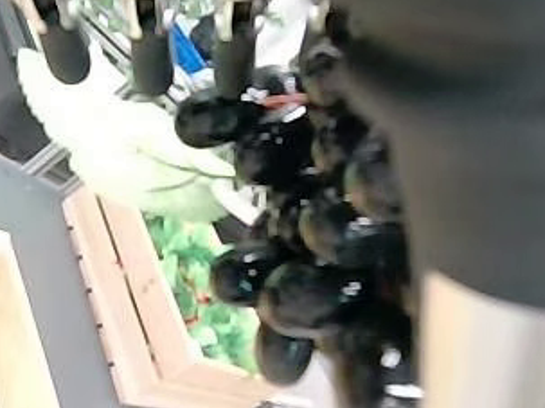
Work out how far the spot at pixel column 45, row 13 is from the camera's viewpoint. Round it.
Answer: approx. 15 centimeters
Work out how far the spot at pixel column 26, row 367 is from the camera's viewpoint. Round it.
Answer: approx. 38 centimeters
Work out how far the spot at pixel column 62, row 268 is from the camera's viewpoint. Round it.
Answer: approx. 74 centimeters
Work out how far the spot at pixel column 112, row 218 is from the camera's viewpoint. Round it.
Answer: approx. 80 centimeters
